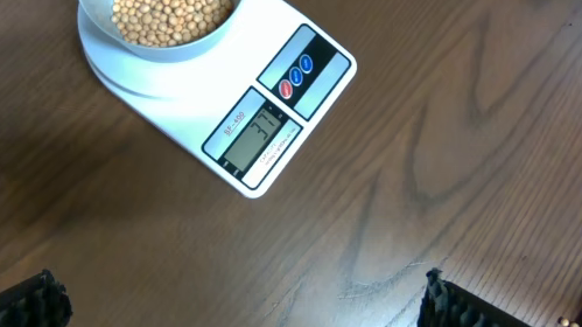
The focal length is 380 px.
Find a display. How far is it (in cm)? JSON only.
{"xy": [242, 153], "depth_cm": 30.4}
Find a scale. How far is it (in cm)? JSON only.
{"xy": [237, 102], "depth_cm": 30.8}
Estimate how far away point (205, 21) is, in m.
0.29
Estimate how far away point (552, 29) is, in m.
0.36
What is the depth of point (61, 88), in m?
0.33
